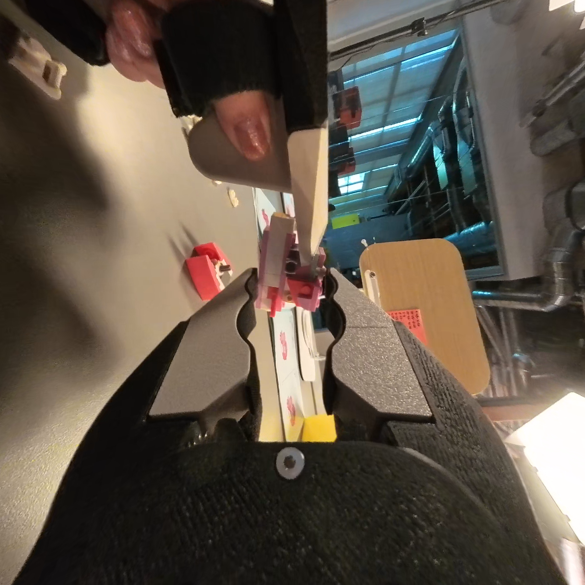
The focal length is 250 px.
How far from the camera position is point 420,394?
6.7 centimetres

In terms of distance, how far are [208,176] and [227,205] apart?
5.92 inches

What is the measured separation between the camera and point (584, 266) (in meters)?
2.211

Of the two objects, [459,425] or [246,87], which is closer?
[459,425]

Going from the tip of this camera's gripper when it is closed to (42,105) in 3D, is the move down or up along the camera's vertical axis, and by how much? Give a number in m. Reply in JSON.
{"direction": "up", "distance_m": 0.060}

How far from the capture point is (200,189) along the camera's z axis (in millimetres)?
206

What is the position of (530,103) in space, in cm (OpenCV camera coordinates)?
(234.1, -186.0, 241.9)

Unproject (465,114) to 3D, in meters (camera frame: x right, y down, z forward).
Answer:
(2.242, -2.313, 3.182)

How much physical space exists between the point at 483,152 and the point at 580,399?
2.939 meters

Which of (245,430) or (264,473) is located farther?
(245,430)

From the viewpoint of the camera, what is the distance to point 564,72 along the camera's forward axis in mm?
2368

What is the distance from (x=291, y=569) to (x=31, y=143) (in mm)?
148

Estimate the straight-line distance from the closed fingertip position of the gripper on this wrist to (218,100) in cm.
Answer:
8.9

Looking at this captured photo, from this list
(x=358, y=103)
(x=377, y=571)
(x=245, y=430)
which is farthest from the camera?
(x=358, y=103)

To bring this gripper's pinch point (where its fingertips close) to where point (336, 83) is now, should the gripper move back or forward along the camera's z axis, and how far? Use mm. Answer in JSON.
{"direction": "forward", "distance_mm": 3091}

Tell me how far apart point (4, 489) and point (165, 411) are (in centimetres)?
5.7

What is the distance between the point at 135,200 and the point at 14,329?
85 mm

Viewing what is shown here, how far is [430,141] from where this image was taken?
14.909 ft

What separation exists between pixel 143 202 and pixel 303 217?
3.80 inches

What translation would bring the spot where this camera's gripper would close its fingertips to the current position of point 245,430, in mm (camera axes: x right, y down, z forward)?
(-29, 100, 1)

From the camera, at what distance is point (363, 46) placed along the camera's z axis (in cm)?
80.1

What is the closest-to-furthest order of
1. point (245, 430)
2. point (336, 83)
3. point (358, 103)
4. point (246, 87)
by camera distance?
1. point (246, 87)
2. point (245, 430)
3. point (336, 83)
4. point (358, 103)

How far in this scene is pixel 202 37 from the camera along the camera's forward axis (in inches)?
3.07

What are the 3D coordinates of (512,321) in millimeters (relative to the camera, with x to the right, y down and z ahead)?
(2660, 349, 2974)

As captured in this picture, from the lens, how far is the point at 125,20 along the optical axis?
0.089 m

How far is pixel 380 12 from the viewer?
8.361 ft
